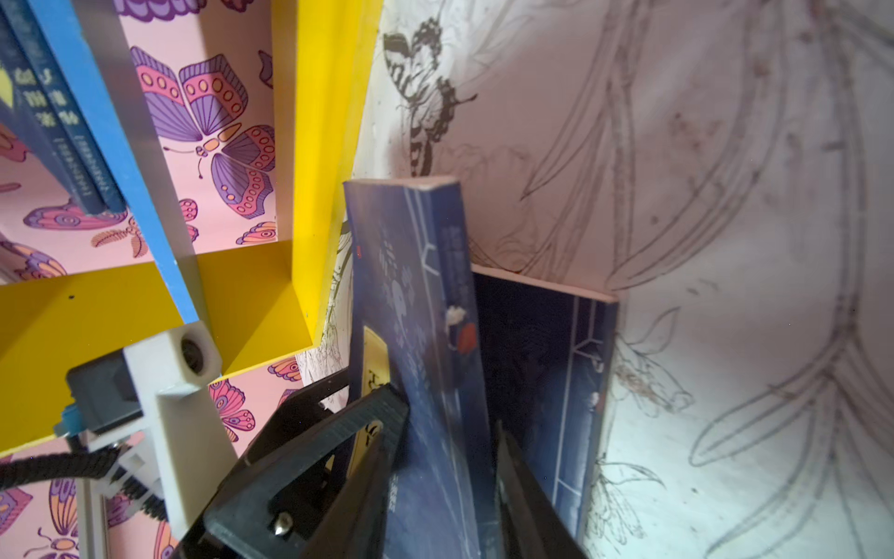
> Which is in closer range of the fingertips, the navy book at pixel (414, 330) or the yellow label at pixel (377, 373)?
the navy book
